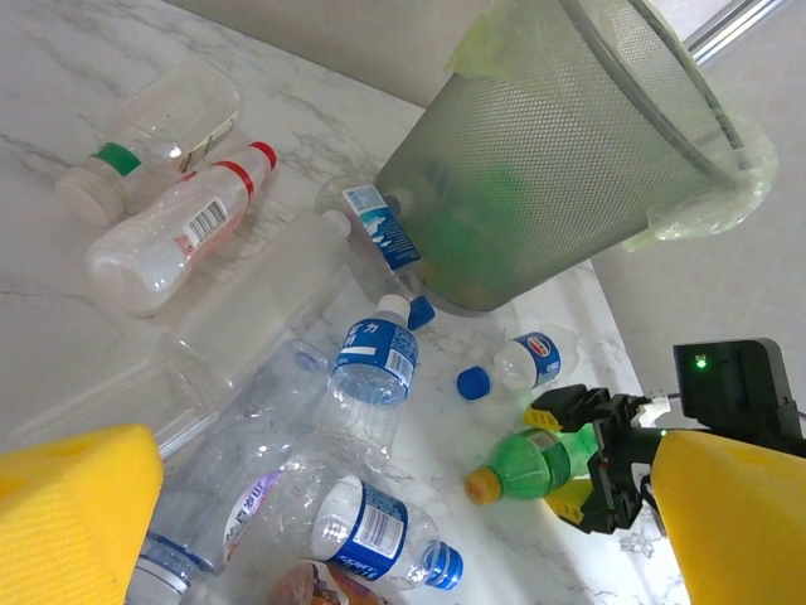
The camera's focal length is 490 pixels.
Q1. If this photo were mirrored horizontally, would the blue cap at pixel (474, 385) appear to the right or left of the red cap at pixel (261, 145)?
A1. Left.

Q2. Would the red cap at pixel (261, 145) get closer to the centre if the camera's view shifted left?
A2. Yes.

